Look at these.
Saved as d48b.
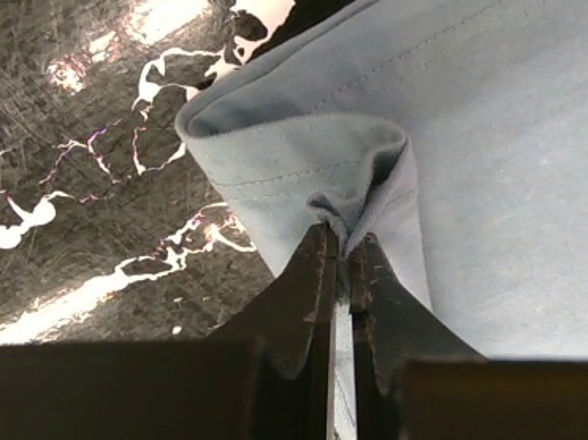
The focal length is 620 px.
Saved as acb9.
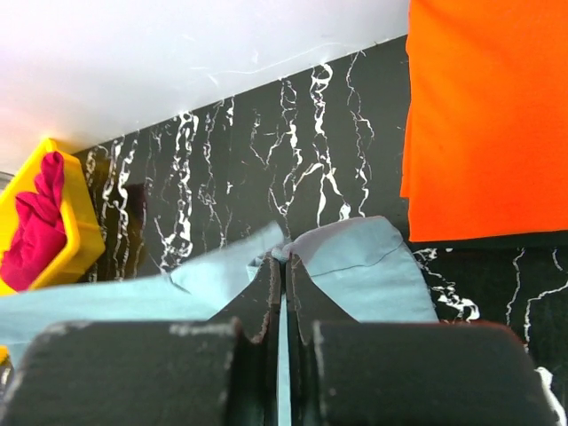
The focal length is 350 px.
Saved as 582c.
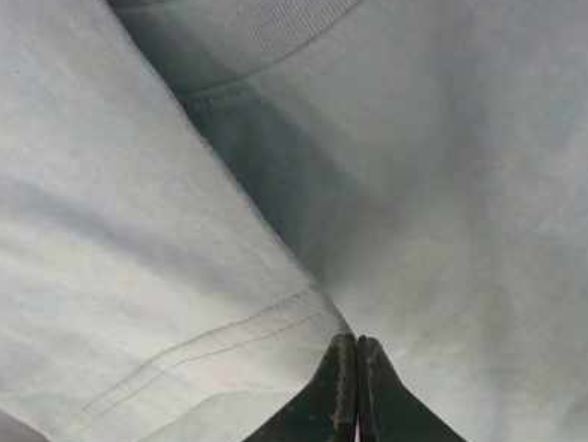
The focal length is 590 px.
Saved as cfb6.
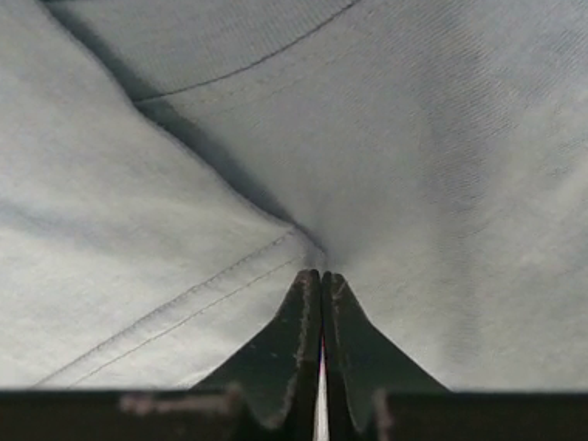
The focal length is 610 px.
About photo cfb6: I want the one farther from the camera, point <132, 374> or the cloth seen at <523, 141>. Point <132, 374>.
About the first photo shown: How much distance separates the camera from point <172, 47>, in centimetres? ~15.9 cm.
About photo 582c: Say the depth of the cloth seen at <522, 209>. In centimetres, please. ~15.0 cm.
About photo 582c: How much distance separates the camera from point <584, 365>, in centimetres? ~16.7 cm.
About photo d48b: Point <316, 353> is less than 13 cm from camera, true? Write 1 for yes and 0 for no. 1
